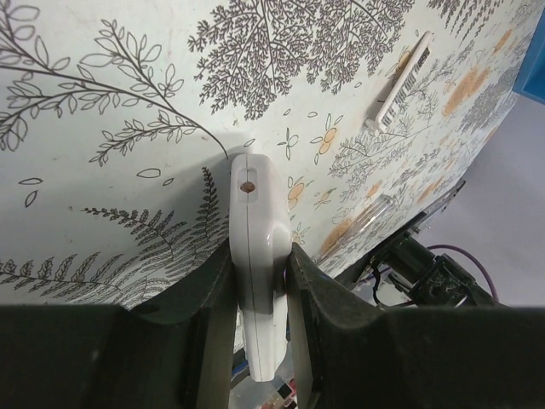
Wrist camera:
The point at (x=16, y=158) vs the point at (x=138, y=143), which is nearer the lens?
point at (x=16, y=158)

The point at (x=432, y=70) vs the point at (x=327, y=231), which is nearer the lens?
point at (x=432, y=70)

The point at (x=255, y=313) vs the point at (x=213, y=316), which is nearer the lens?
point at (x=213, y=316)

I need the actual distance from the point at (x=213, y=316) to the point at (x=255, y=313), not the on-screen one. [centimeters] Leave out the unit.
5.8

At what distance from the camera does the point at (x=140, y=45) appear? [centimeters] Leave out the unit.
8.2

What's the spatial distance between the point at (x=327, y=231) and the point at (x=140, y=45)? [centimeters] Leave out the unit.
22.1

